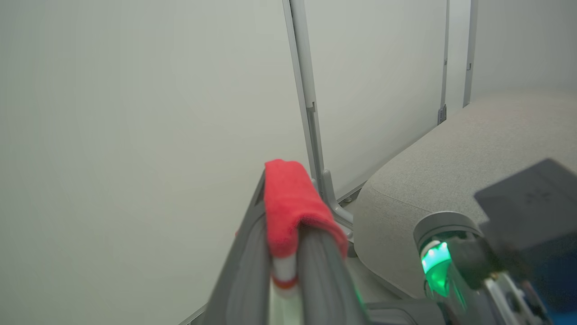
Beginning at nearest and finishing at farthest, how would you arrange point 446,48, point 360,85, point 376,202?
point 376,202 → point 360,85 → point 446,48

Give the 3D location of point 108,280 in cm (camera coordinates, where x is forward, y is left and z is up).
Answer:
(45.1, 38.4, -26.8)

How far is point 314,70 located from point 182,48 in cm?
39.5

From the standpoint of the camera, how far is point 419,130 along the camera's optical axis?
129.0 centimetres

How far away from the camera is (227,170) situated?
579mm

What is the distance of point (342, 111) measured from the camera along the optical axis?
827mm

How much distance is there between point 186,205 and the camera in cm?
52.8

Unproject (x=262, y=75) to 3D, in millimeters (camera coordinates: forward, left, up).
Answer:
(588, 70, 213)

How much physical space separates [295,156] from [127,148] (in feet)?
1.461

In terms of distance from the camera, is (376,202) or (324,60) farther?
(324,60)

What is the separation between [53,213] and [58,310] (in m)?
0.208

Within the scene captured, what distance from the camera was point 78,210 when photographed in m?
0.399

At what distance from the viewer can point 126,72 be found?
40.8 centimetres

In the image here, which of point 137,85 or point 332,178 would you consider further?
point 332,178

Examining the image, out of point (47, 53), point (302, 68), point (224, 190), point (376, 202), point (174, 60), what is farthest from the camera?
point (302, 68)

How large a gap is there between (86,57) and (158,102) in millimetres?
133

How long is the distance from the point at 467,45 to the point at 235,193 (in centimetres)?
154.8

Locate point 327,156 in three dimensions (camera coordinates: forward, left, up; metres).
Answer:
(0.829, -0.146, -0.005)

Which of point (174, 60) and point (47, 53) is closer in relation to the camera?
point (47, 53)

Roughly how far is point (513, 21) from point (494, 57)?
0.184 m

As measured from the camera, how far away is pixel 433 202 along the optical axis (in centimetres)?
41.8

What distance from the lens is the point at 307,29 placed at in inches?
25.60

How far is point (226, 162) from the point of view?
57.5 cm
